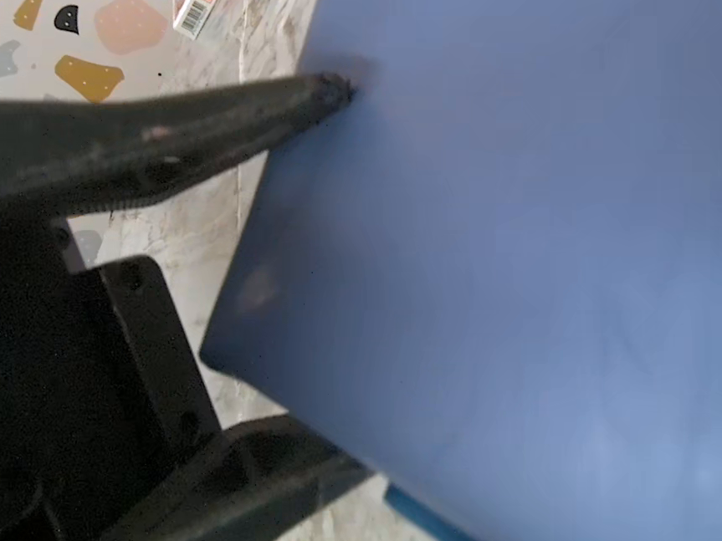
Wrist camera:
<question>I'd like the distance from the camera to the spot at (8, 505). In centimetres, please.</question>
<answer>About 12.0 cm.</answer>
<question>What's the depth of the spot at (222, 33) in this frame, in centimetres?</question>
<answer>It's roughly 46.5 cm from the lens.</answer>
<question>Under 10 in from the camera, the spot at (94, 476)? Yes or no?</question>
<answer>yes</answer>
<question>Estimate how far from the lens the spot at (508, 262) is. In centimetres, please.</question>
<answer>It's 5.8 cm away.</answer>
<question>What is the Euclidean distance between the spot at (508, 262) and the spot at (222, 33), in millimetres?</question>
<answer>About 458 mm, straight-line.</answer>
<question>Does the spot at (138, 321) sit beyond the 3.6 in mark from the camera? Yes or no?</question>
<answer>yes</answer>
